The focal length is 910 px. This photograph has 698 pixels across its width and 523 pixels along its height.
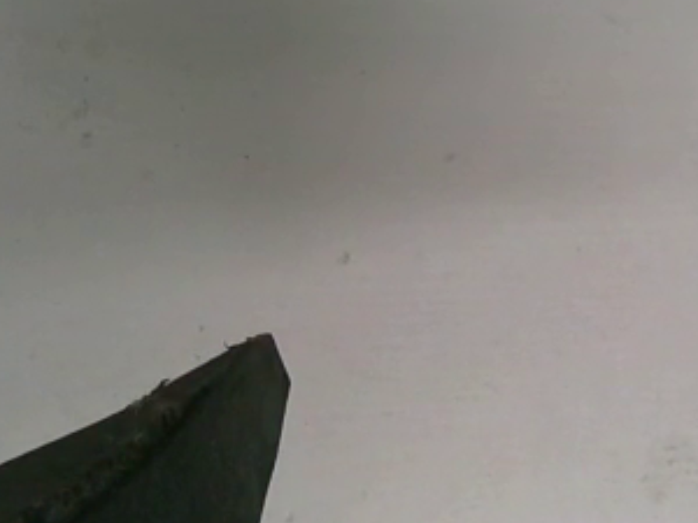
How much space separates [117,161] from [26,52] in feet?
0.127

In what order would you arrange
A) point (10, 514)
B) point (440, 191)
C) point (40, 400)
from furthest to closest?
point (440, 191)
point (40, 400)
point (10, 514)

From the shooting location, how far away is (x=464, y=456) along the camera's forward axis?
0.278 meters

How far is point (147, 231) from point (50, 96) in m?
0.046

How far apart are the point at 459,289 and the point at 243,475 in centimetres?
16.4

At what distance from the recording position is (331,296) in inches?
10.85

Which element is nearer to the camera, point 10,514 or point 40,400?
point 10,514

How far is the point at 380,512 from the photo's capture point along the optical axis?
27.3 centimetres

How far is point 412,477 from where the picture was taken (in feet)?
0.904

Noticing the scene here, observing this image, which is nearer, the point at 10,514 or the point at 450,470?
the point at 10,514

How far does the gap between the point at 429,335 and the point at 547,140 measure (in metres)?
0.074

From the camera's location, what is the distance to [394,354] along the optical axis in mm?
277

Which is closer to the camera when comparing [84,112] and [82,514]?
[82,514]

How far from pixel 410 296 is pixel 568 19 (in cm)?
10.7

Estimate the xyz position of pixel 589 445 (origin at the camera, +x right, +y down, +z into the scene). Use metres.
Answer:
(0.077, 0.059, 0.284)

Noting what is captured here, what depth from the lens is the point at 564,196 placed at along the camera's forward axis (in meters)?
0.289

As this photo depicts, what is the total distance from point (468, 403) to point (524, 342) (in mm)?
26

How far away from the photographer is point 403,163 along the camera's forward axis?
282 mm

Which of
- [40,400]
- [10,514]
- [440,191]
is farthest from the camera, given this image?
[440,191]

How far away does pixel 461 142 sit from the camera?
285mm

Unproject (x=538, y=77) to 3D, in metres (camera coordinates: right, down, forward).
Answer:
(0.062, -0.060, 0.290)

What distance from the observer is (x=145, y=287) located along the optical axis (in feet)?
0.879

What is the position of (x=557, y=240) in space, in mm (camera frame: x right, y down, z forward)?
(67, -7, 287)
